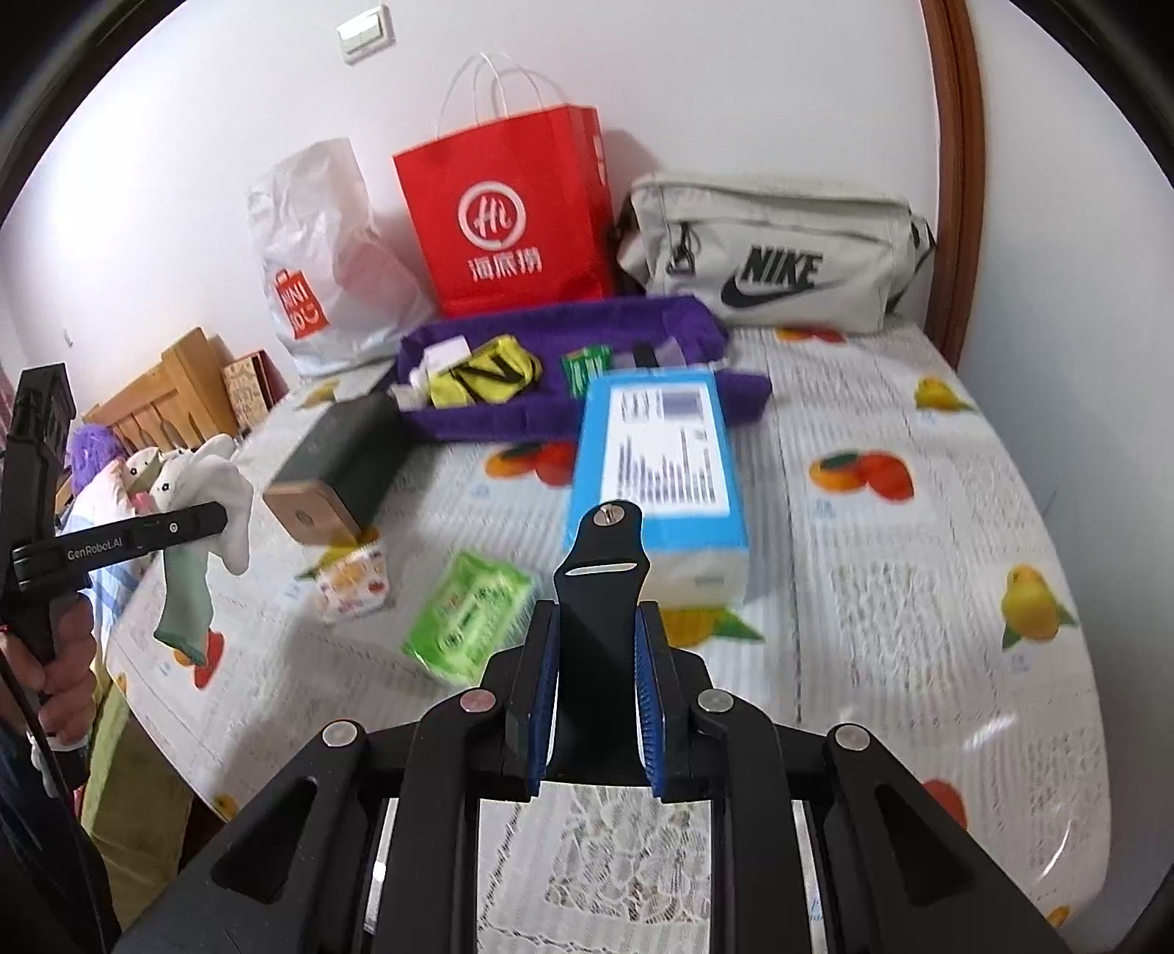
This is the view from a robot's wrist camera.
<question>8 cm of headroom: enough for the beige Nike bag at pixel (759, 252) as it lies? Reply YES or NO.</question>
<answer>NO</answer>
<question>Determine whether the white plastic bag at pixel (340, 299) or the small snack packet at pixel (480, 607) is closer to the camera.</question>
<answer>The small snack packet, it seems.</answer>
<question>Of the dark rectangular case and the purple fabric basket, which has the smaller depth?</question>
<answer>I'd say the dark rectangular case.</answer>
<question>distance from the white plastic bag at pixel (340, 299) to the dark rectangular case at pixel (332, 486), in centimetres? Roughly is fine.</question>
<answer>Roughly 33 cm.</answer>
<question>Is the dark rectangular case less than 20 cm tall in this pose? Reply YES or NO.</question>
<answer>YES</answer>
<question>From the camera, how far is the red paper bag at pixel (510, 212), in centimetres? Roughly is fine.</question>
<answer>Roughly 44 cm.</answer>
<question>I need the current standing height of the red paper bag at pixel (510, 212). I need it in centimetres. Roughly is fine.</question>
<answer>Its top is 26 cm up.</answer>
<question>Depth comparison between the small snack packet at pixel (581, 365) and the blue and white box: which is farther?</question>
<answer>The small snack packet, I'd say.</answer>
